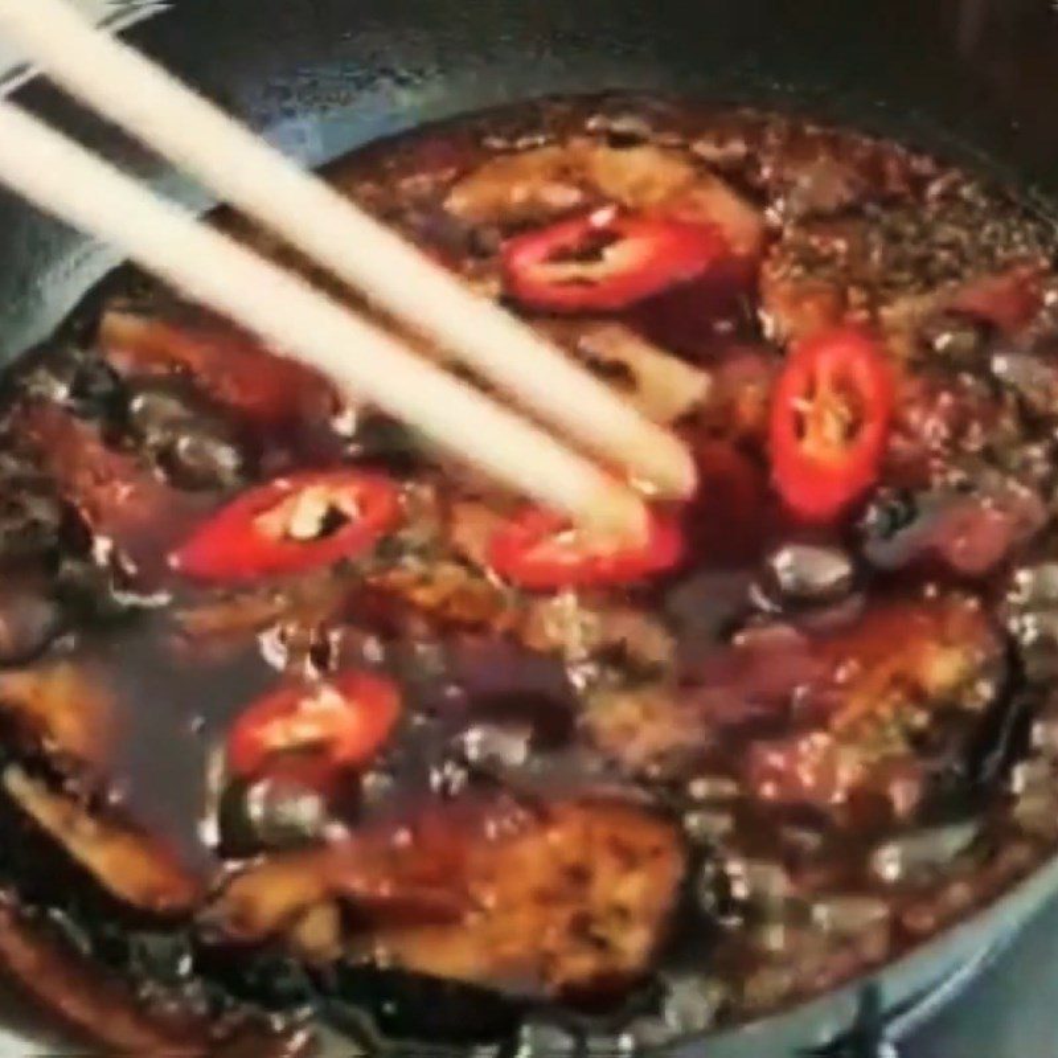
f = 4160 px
1. How long is the red chili slice at (291,528), measured along its longest visible side?
[A] 1.6 centimetres
[B] 3.0 centimetres
[B] 3.0 centimetres
2. The dark food chunk at (488,895): how long?
[A] 9.1 centimetres
[B] 3.0 centimetres
[C] 16.0 centimetres
[D] 5.2 centimetres
[D] 5.2 centimetres
3. how far between the red chili slice at (291,528) and the dark food chunk at (488,895)
[A] 6.4 centimetres
[B] 9.5 centimetres
[A] 6.4 centimetres
